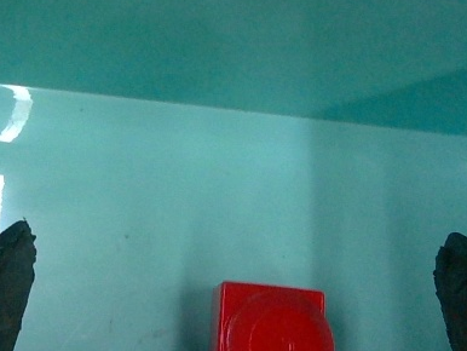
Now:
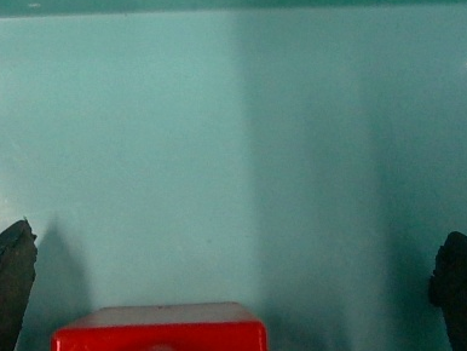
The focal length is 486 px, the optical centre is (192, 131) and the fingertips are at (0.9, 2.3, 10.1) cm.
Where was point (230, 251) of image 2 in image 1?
[296, 266]
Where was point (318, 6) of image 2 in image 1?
[360, 123]
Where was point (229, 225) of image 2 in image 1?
[296, 250]
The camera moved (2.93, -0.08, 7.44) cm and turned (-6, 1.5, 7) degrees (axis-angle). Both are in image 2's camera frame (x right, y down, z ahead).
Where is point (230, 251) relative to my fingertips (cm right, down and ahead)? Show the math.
Same point in image 1: (296, 266)
Lens distortion: small
Corrected for the turn = (296, 266) rotated by (6, -1.5, -7) degrees = (293, 200)
Parallax in x = 293 - 230 = 63 px
Pixels from centre = 293 - 192 = 101 px
Depth = (focal length * move right - pixels from centre * move ahead) / parallax = (486 * 2.93 - 101 * 7.44) / 63 = (1423.98 - 751.44) / 63 = 672.54 / 63 = 10.7 cm
Right of the camera = (x - centre x) * depth / focal length = (230 - 192) * 10.7 / 486 = 0.8 cm
Down from the camera = (y - centre y) * depth / focal length = (251 - 131) * 10.7 / 486 = 2.6 cm
Offset = (right, down, depth) - fingertips = (0.8, 2.6, 10.7) - (0.9, 2.3, 10.1) = (-0.1, 0.3, 0.6) cm
Between the fingers? yes
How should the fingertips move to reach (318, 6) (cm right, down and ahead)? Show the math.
Same point in image 1: (360, 123)
Lens distortion: small
Corrected for the turn = (360, 123) rotated by (6, -1.5, -7) degrees = (342, 52)
Parallax in y = 52 - 6 = 46 px
Pixels from centre = 52 - 131 = -79 px
Depth = (focal length * move down - pixels from centre * move ahead) / parallax = (486 * (-0.08) - (-79) * 7.44) / 46 = (-38.88 - (-587.76)) / 46 = 548.88 / 46 = 11.9 cm
Right of the camera = (x - centre x) * depth / focal length = (318 - 192) * 11.9 / 486 = 3.1 cm
Down from the camera = (y - centre y) * depth / focal length = (6 - 131) * 11.9 / 486 = -3.1 cm
Offset = (right, down, depth) - fingertips = (3.1, -3.1, 11.9) - (0.9, 2.3, 10.1) = (2.2, -5.4, 1.8) cm
Between the fingers? no
